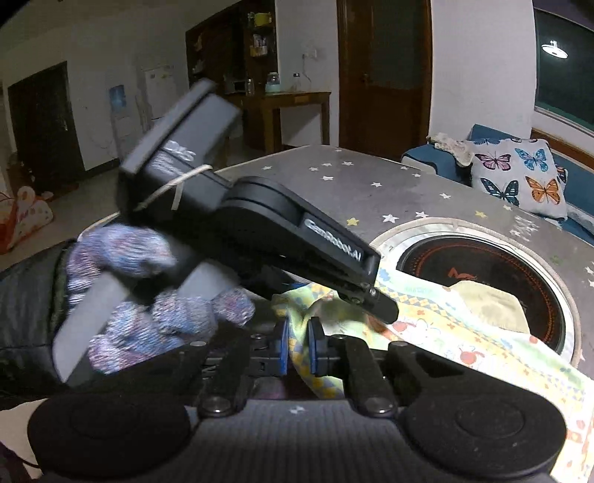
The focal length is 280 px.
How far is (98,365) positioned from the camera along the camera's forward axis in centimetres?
9.4

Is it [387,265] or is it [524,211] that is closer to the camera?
[387,265]

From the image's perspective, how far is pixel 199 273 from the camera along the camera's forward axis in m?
0.140

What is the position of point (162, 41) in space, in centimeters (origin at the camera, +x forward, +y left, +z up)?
(306.3, 223.4, 356.4)

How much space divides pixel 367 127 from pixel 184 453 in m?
2.661

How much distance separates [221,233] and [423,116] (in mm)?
2163

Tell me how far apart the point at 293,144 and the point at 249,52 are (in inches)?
57.02

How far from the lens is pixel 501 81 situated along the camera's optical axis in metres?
1.164

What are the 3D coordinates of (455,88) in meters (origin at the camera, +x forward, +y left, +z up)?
(1.439, -1.119, 1.201)

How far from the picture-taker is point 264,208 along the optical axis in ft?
0.373

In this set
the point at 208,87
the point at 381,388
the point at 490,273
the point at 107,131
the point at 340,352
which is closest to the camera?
the point at 381,388

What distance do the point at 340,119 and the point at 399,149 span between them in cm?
61.2

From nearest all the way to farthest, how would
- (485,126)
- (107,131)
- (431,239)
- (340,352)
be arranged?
(340,352) < (431,239) < (485,126) < (107,131)

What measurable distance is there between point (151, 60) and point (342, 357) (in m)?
5.060

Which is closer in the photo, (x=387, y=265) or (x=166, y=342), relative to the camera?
(x=166, y=342)

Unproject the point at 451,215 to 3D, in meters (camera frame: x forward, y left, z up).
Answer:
(0.407, -0.257, 0.070)

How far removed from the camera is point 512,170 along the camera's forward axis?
1085 mm

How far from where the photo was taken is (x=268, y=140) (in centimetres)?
202.9

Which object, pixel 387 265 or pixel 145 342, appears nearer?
pixel 145 342

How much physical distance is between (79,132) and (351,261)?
192.89 inches

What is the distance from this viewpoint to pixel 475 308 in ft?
0.792

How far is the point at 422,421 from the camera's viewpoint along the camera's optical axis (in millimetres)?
46

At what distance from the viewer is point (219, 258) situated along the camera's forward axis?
14.7 cm
